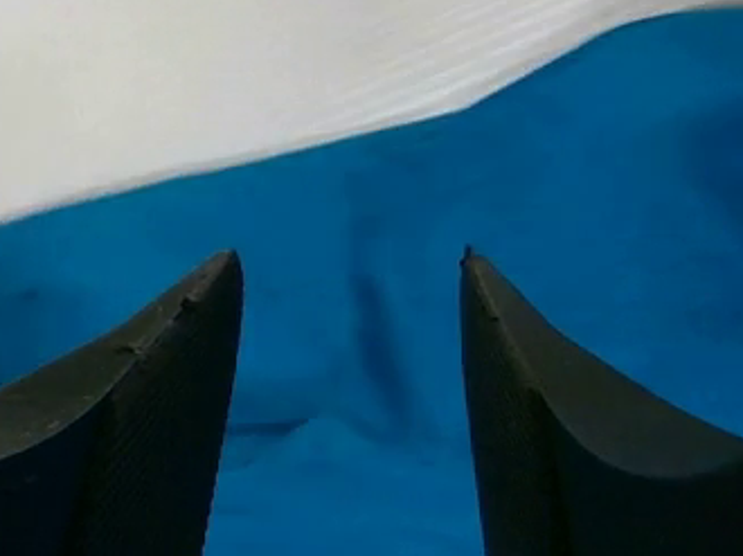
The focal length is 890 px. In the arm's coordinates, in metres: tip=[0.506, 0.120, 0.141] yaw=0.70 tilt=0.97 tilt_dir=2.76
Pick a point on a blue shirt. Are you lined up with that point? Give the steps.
Blue shirt: pixel (656, 212)
Going straight down, the gripper lands at: (596, 211)
Gap right in the picture ≈ 0.017 m
Gap up in the picture ≈ 0.001 m
Picture right, in the arm's axes = (cos(yaw), sin(yaw)) = (cos(0.70), sin(0.70)) = (0.765, 0.644)
Picture up, in the arm's axes = (-sin(yaw), cos(yaw)) = (-0.644, 0.765)
Move = gap right × picture right + gap up × picture up = 0.017 × (0.765, 0.644) + 0.001 × (-0.644, 0.765) = (0.012, 0.012) m
Goal = tip + move = (0.506, 0.120) + (0.012, 0.012) = (0.518, 0.132) m
Length of the move = √(0.012² + 0.012²) = 0.017 m
Lined up (within 0.02 m)? 0.017 < 0.02, so yes
